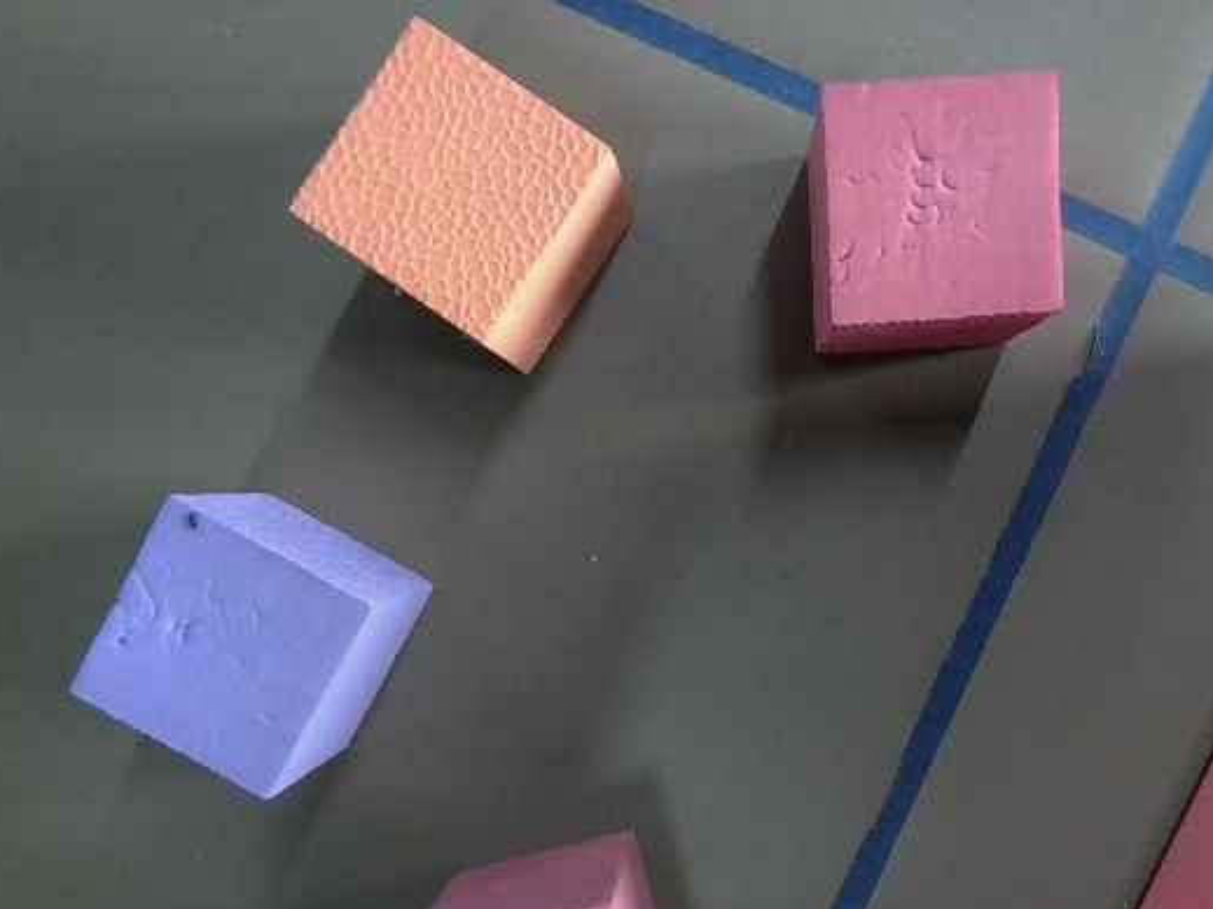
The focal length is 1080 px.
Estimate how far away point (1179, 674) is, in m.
0.341
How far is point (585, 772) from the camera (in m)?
0.343
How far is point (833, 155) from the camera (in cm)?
27.6
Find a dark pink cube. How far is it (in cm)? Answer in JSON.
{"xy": [938, 209], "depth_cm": 27.7}
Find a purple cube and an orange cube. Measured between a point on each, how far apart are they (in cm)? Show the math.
Purple cube: pixel (241, 643), depth ≈ 28.3 cm
Orange cube: pixel (463, 190), depth ≈ 27.5 cm
Difference across the image ≈ 13.1 cm
Depth difference = 28.3 − 27.5 = 0.8 cm
Distance = √(difference across the image² + depth difference²) = √(13.1² + 0.8²) = 13.1 cm
